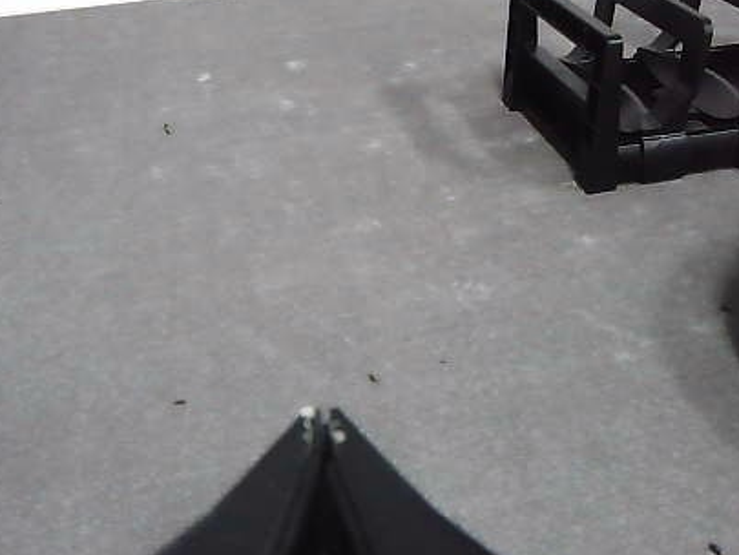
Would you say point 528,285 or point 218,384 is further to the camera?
point 528,285

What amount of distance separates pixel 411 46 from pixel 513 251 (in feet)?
0.889

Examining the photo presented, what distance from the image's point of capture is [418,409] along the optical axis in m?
0.296

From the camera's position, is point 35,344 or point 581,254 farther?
point 581,254

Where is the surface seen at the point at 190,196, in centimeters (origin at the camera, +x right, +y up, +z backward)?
(-9.3, 4.2, -42.4)

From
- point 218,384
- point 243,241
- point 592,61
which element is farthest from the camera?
point 592,61

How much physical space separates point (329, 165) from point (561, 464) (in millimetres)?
229

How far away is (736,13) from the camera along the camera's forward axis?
609 mm

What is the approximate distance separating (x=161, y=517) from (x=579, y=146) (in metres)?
0.276

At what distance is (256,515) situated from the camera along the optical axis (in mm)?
94

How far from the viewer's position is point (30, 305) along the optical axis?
34.9 centimetres

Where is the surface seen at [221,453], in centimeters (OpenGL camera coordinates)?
(-5.0, -6.0, -28.1)

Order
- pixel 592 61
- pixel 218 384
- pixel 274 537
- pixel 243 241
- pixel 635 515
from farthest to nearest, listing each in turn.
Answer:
pixel 592 61 > pixel 243 241 > pixel 218 384 > pixel 635 515 > pixel 274 537

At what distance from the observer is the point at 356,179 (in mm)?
434

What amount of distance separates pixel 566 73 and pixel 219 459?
0.915 ft

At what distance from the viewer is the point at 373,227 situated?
0.395 m

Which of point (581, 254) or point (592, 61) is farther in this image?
point (592, 61)

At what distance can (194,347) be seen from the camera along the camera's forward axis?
1.070ft

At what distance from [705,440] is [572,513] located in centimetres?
5.7

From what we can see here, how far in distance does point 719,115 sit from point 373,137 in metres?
0.180

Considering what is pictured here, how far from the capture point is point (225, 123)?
498 millimetres

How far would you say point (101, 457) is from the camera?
0.919 ft

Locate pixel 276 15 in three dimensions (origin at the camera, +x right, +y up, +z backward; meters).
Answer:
(-0.075, 0.210, -0.661)
